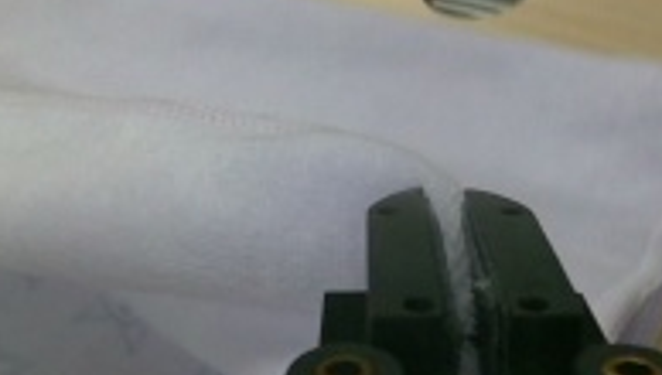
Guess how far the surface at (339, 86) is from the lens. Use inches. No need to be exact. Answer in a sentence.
Seen from the camera, the surface at (339, 86) lies at a depth of 11 inches.

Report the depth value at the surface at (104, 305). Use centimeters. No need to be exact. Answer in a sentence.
From the lens, the surface at (104, 305) is about 24 centimeters away.

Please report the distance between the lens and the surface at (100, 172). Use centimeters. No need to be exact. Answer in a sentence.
The surface at (100, 172) has a depth from the camera of 17 centimeters.

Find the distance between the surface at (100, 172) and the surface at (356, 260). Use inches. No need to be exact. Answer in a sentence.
Measured in 3D, the distance from the surface at (100, 172) to the surface at (356, 260) is 3 inches.

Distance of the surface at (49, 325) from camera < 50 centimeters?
yes

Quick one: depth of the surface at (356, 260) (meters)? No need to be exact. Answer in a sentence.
The surface at (356, 260) lies at roughly 0.13 meters from the camera.

